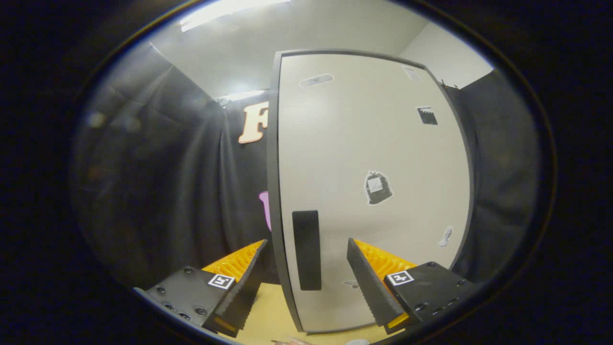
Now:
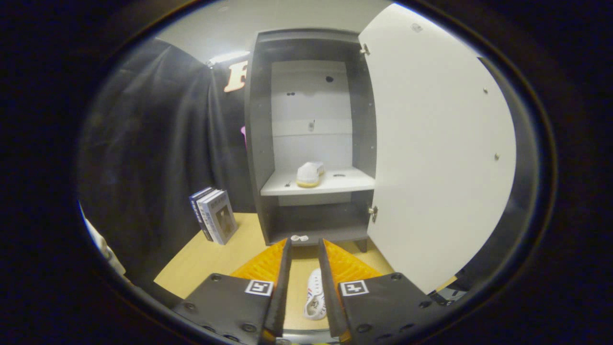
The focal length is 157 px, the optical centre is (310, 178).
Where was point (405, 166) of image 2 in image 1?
hidden
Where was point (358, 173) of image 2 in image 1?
hidden
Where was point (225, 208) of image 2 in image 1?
hidden
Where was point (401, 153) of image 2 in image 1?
hidden
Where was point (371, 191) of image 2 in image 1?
hidden
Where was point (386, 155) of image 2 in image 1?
hidden
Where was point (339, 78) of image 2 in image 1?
hidden
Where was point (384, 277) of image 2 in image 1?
on the gripper
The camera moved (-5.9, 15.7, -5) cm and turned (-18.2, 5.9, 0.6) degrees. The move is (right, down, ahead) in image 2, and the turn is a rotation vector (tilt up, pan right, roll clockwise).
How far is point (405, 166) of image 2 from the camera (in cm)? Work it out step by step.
In image 1: hidden, so can't triangulate
Depth ≈ 29.1 cm
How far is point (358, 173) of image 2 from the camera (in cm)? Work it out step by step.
In image 1: hidden, so can't triangulate
Depth ≈ 55.9 cm
